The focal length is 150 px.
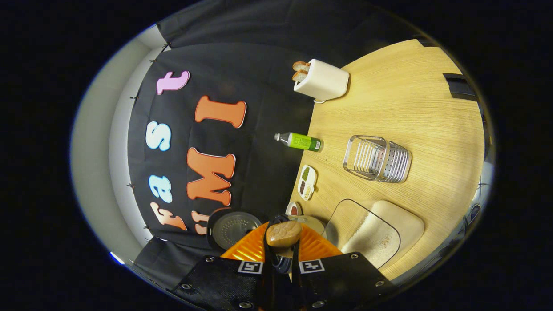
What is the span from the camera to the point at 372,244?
0.183 m

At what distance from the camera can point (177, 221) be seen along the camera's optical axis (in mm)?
835

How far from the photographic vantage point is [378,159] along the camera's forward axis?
234 mm

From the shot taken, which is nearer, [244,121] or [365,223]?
[365,223]

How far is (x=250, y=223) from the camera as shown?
1.565ft

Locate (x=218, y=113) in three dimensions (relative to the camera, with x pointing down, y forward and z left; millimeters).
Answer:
(-264, 717, 320)

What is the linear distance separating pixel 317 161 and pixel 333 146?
0.144 metres

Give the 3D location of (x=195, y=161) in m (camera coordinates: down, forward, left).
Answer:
(0.036, 0.754, 0.482)

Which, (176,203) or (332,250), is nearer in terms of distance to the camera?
(332,250)

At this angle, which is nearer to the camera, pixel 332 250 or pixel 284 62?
pixel 332 250

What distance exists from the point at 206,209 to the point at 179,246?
2.368 ft

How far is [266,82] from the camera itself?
70.4 cm

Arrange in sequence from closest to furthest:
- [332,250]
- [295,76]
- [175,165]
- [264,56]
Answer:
[332,250], [295,76], [264,56], [175,165]

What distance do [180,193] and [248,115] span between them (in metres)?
0.740

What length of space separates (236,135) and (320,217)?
24.22 inches

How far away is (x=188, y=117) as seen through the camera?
2.279ft

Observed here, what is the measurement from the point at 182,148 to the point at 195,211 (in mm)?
513

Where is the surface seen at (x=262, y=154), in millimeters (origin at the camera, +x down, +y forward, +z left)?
(-9, 804, 78)

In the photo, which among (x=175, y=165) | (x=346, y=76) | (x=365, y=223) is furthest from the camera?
(x=175, y=165)

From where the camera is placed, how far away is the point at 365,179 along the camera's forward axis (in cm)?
29.3

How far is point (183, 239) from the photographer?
87.3cm

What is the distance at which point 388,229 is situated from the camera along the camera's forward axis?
16.3 centimetres

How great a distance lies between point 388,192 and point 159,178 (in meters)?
1.179
